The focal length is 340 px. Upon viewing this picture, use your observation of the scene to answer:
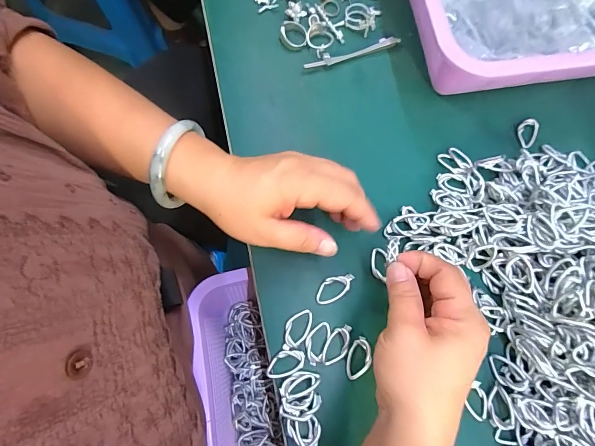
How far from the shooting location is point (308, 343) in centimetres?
27.8

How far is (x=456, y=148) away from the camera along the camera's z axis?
12.73 inches

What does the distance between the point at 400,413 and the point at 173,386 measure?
133mm

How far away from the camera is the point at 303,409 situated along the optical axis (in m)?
0.264

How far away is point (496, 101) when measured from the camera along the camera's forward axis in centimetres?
33.3

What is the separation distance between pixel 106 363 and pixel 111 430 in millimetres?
31

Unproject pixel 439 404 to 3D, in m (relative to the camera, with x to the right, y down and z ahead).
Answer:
(0.081, 0.103, 0.193)

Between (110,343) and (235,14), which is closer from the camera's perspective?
(110,343)

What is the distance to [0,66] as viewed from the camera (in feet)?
0.702

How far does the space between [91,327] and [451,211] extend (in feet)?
0.900

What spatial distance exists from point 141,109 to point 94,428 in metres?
0.205

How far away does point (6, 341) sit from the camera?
0.144 meters

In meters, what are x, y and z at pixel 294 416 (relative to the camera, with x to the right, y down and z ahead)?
(-0.002, 0.149, 0.263)

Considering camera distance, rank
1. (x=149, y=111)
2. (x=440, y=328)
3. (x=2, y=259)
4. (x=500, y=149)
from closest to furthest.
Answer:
(x=2, y=259)
(x=440, y=328)
(x=149, y=111)
(x=500, y=149)

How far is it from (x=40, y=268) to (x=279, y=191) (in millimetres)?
133

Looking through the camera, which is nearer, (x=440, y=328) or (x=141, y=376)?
(x=141, y=376)

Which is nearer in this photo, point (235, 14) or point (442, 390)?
point (442, 390)

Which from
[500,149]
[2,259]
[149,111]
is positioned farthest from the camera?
[500,149]

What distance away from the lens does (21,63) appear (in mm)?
236

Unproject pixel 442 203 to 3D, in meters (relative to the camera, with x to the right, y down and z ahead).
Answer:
(0.128, -0.017, 0.298)

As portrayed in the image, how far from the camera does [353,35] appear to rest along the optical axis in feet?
1.116

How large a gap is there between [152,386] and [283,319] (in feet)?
0.381

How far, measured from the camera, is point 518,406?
10.22 inches
